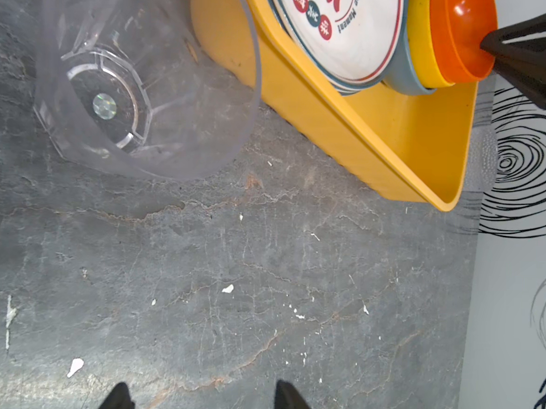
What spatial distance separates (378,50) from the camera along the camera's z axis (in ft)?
1.036

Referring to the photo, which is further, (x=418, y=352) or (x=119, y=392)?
(x=418, y=352)

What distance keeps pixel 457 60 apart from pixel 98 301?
0.362m

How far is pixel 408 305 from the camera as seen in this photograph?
49.3 centimetres

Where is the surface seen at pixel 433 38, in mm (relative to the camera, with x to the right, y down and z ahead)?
(141, -141, 333)

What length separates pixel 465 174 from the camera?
42.3cm

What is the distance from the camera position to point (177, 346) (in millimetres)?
206

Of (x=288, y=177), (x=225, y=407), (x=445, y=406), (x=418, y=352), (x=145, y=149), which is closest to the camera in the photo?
(x=145, y=149)

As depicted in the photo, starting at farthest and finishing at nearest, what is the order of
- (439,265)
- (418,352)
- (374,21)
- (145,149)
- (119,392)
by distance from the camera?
(439,265)
(418,352)
(374,21)
(145,149)
(119,392)

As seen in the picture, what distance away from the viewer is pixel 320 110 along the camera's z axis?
0.229 meters

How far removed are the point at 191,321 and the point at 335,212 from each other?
0.194 meters

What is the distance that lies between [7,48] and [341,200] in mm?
309

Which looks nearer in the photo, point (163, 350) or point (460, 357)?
point (163, 350)

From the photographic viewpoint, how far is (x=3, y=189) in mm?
130

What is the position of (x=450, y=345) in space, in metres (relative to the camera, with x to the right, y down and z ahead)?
(0.304, 0.237, 0.632)

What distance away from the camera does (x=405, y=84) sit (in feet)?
1.229

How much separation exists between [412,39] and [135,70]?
10.80 inches

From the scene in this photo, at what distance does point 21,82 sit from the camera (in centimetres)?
13.6

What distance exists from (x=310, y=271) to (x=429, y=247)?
0.299 m

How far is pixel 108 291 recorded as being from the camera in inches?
6.66

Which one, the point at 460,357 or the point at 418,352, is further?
the point at 460,357

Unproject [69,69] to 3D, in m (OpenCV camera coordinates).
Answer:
(-0.111, -0.069, 0.153)

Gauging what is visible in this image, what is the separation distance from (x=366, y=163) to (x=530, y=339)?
2.002 feet
